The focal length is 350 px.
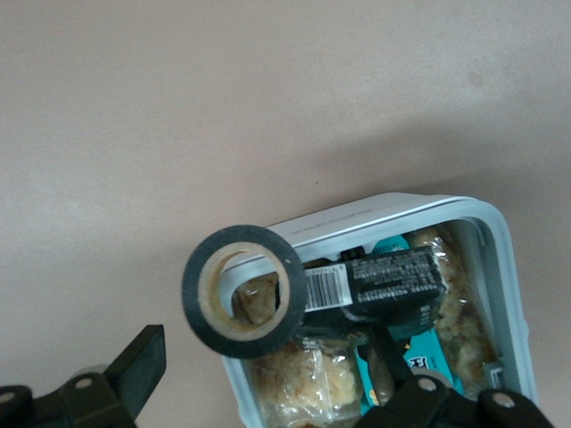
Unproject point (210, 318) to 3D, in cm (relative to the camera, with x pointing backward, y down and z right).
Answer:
(-13.9, 4.1, -3.1)

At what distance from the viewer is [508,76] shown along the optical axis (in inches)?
10.77

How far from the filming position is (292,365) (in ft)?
0.620

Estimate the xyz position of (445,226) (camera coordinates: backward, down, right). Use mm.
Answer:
(-195, 5, 89)

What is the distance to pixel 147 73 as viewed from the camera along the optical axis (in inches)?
10.20

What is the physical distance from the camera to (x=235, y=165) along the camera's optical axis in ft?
0.890

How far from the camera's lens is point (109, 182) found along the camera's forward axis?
10.56 inches

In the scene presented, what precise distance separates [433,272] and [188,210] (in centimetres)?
18.8

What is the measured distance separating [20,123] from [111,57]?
0.085 m

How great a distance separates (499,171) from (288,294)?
23.6 centimetres

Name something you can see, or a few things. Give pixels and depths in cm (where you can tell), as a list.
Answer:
- black packet (375, 281): 15.7 cm
- black tape ring (243, 291)
- bin (500, 234): 15.7 cm

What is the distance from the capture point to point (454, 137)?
0.278 meters

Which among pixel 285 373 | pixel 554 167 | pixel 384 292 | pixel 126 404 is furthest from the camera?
pixel 554 167

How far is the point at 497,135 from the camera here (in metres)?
0.279

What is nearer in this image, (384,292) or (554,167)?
(384,292)

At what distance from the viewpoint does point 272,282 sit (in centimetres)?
17.6

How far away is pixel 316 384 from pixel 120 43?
27.1 cm

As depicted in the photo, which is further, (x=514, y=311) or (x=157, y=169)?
(x=157, y=169)
